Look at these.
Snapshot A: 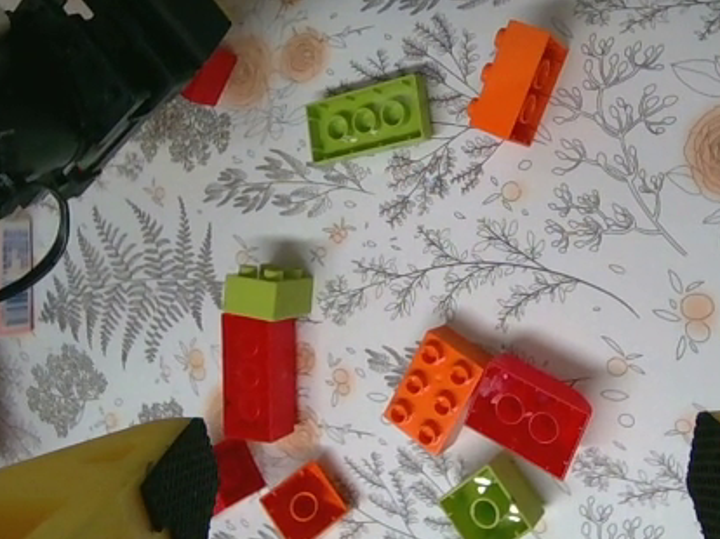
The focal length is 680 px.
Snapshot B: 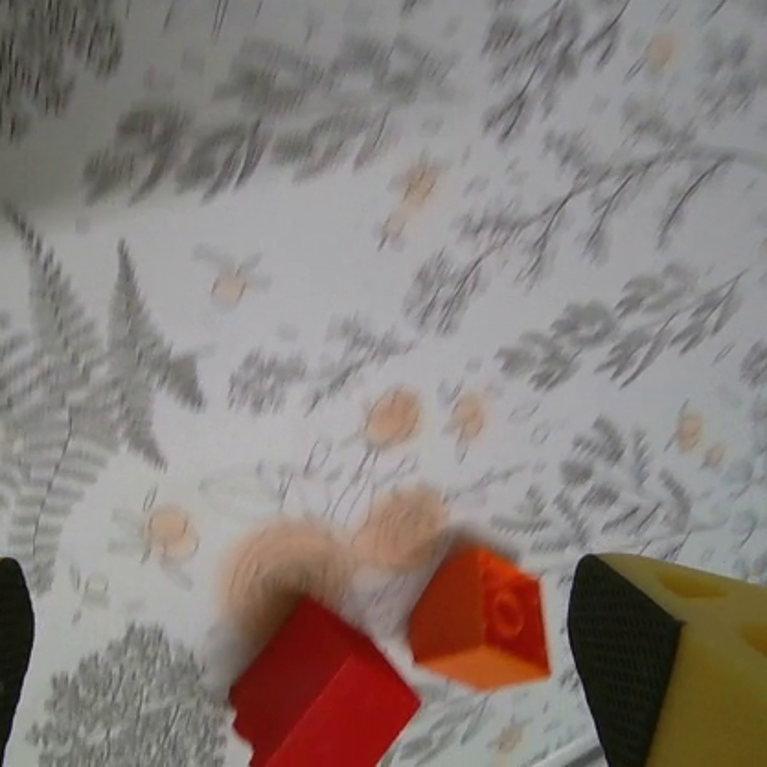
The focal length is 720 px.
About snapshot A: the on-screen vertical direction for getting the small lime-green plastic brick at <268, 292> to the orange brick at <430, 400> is down
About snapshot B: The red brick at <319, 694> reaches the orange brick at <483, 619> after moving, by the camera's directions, 4.9 cm to the right, 1.1 cm up and 2.3 cm forward.
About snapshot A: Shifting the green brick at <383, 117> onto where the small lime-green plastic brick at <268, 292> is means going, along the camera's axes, 5.6 cm to the left, 8.5 cm down and 0.1 cm back.
